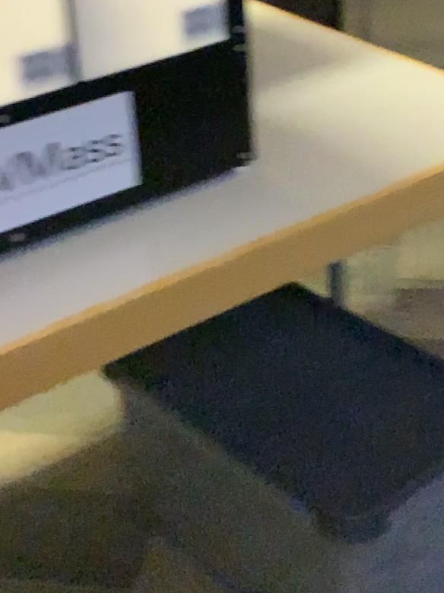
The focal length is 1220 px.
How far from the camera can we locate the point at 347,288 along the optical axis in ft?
8.73

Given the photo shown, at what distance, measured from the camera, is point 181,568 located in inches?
82.1

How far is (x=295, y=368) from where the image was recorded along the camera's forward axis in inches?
77.7

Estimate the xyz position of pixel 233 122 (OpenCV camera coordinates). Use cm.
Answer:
(1, -23, 160)

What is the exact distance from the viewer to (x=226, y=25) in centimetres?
153

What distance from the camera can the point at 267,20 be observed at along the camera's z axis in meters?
2.12

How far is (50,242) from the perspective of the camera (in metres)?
1.51

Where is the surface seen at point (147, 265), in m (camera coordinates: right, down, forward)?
(-0.09, -0.04, 1.45)

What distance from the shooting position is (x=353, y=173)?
5.36 ft

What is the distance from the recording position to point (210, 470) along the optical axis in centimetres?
198

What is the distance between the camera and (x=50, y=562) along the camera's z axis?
2.11 m
